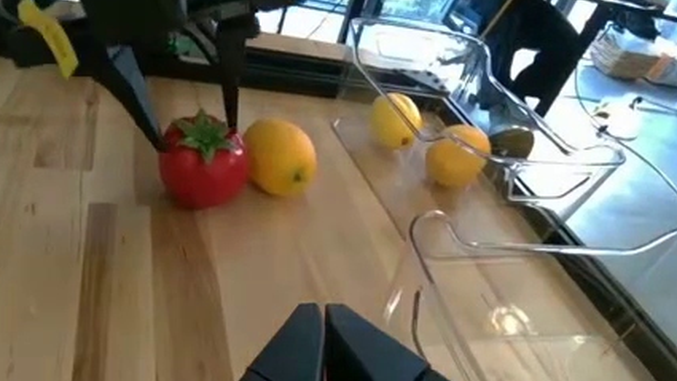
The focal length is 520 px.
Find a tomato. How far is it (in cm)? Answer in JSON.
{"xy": [203, 161], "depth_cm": 36.7}
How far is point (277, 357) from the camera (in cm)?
7.8
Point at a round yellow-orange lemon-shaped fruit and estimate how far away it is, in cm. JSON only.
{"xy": [277, 142], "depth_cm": 41.8}
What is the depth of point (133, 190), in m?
0.41
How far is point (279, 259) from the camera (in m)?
0.39
